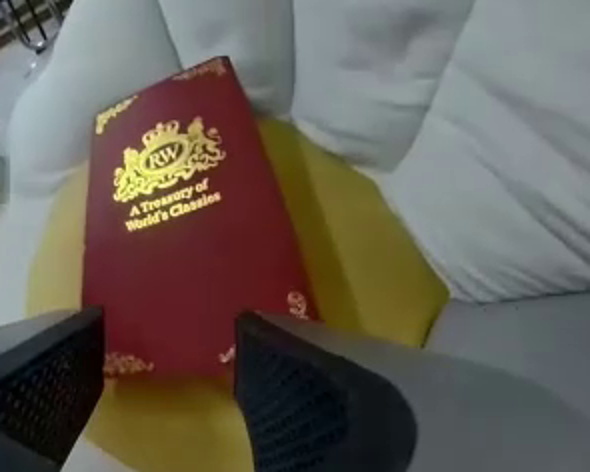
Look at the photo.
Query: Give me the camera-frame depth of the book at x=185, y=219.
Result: 0.210m.
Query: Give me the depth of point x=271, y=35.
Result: 0.265m.
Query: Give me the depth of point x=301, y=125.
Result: 0.304m.
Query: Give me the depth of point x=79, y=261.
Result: 0.263m.
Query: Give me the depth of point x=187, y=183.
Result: 0.219m.
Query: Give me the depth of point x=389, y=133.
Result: 0.240m.
